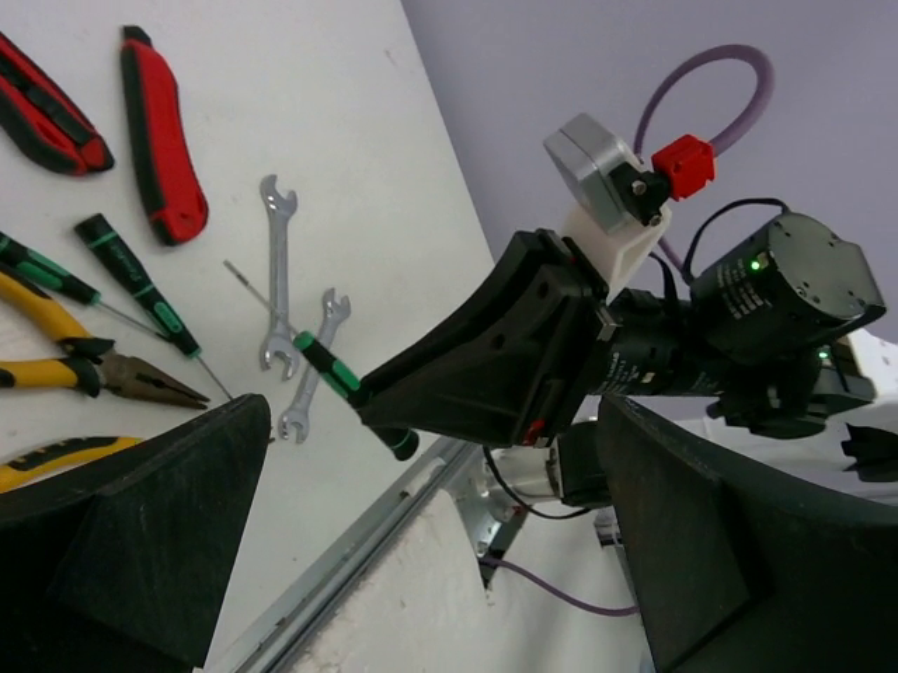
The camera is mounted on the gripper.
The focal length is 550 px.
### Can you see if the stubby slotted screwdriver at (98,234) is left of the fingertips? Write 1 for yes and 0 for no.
1

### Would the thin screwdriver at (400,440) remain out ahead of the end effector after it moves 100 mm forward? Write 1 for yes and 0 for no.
0

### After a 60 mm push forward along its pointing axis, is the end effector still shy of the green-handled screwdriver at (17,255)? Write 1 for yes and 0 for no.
1

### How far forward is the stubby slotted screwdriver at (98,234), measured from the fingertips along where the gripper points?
About 154 mm.

